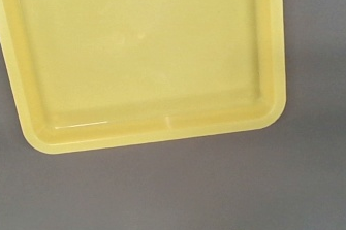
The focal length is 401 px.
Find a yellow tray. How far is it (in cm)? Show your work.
Position in the image: (139, 27)
Endpoints: (2, 51), (283, 10)
Apparent size = √((283 - 2)² + (51 - 10)²) = 284 px
Actual size ≈ 33.4 cm
Distance = focal length × actual size / apparent size = 401 × 33.4 / 284 = 47.2 cm
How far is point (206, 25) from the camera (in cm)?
48.9
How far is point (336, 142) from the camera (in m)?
0.533
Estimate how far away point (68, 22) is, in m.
0.491
